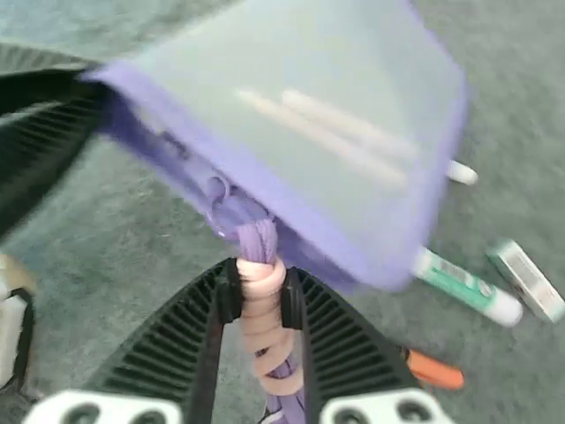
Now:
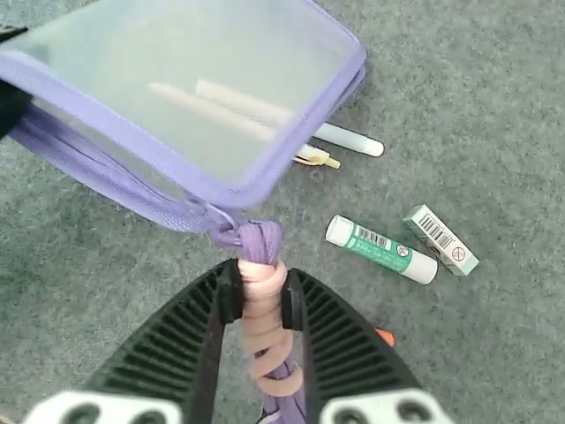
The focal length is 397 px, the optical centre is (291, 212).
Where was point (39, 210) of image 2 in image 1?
[113, 212]
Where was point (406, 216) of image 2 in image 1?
[490, 250]
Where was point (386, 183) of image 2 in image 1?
[471, 212]
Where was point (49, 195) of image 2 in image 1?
[125, 197]
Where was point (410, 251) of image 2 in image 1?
[492, 289]
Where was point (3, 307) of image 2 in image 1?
[71, 306]
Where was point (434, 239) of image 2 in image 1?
[519, 277]
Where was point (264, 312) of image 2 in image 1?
moved
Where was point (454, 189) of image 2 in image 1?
[546, 224]
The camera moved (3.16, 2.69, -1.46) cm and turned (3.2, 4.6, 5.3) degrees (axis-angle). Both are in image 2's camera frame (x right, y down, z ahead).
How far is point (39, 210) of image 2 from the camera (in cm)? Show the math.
Match in image 1: (113, 212)
Lens distortion: small
Corrected for the turn = (113, 212) rotated by (-3.2, -4.6, -5.3) degrees = (75, 253)
Parallax in y = 253 - 210 = 43 px
Pixels from centre = 253 - 212 = 41 px
Depth = (focal length * move down - pixels from centre * move ahead) / parallax = (397 * 2.69 - 41 * (-1.46)) / 43 = (1067.93 - (-59.86)) / 43 = 1127.79 / 43 = 26.2 cm
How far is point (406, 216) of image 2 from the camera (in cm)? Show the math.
Match in image 1: (490, 250)
Lens distortion: small
Corrected for the turn = (490, 250) rotated by (-3.2, -4.6, -5.3) degrees = (456, 254)
Parallax in x = 456 - 406 = 50 px
Pixels from centre = 456 - 291 = 165 px
Depth = (focal length * move right - pixels from centre * move ahead) / parallax = (397 * 3.16 - 165 * (-1.46)) / 50 = (1254.52 - (-240.9)) / 50 = 1495.42 / 50 = 29.9 cm
